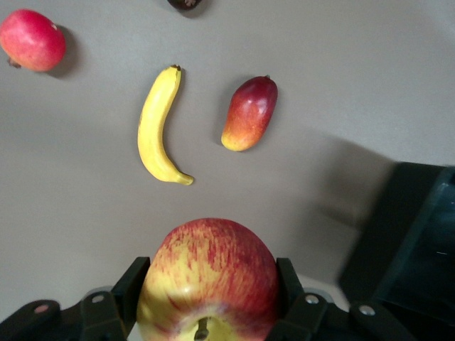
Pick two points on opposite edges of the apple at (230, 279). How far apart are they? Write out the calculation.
Actual size ≈ 6.1 cm
Opposite edges: (145, 279), (278, 279)
Size in pixels = 278 − 145 = 133 px
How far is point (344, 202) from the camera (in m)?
0.489
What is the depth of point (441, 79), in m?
0.439
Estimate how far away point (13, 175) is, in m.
0.487
